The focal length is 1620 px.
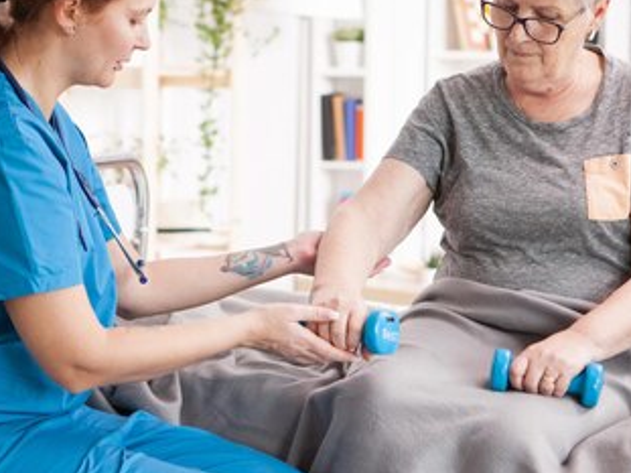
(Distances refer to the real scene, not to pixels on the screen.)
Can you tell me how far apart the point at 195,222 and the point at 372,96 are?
2.56 feet

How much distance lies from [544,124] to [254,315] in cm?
60

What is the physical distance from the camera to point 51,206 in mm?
1775

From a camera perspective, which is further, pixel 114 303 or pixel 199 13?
pixel 199 13

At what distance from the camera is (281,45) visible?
591cm

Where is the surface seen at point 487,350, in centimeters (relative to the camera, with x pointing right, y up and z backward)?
(23, -15, -218)

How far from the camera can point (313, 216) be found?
5761 mm

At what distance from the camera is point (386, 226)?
2375mm

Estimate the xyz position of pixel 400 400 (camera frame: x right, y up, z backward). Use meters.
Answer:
(0.10, -0.20, -1.93)

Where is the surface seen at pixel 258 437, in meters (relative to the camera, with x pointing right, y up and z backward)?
(-0.07, -0.26, -2.09)

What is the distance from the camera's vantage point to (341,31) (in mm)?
5684

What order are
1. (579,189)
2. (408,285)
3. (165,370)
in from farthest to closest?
1. (408,285)
2. (579,189)
3. (165,370)

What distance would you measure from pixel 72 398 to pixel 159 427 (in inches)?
5.8

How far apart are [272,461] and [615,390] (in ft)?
1.54

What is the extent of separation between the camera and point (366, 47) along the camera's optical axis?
18.3 feet

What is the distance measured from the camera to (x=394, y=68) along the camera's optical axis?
5.75 m

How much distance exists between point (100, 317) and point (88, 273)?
0.07 meters

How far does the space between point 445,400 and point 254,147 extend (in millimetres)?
4034

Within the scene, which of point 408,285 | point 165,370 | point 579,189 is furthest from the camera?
point 408,285

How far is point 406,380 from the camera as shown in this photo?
1.98 meters

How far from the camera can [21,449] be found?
1.81 m

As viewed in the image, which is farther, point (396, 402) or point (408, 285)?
point (408, 285)

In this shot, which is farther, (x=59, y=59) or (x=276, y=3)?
(x=276, y=3)
